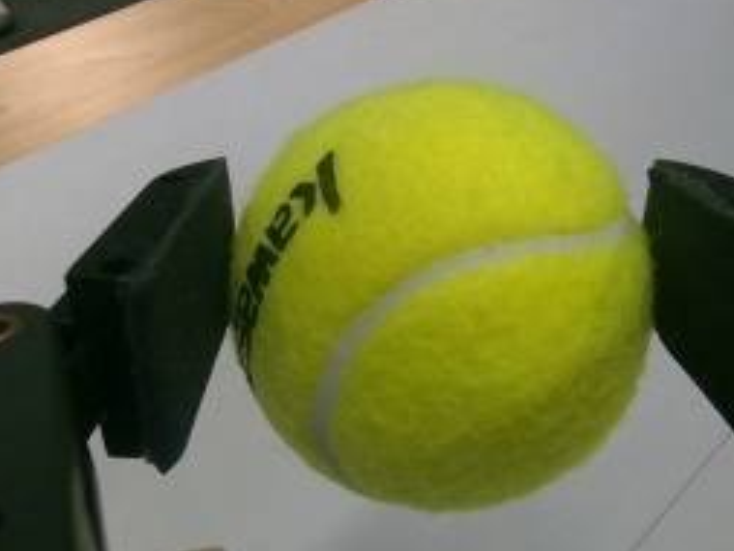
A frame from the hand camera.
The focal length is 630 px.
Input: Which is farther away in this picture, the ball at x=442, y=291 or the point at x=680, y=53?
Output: the point at x=680, y=53
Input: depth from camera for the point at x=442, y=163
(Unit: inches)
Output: around 2.7 in
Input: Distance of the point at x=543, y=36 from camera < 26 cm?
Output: no
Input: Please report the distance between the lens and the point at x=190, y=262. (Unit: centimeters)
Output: around 8.7 cm
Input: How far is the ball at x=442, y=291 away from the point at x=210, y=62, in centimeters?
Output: around 35.6 cm
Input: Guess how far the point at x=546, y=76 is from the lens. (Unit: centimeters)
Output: around 35.7 cm
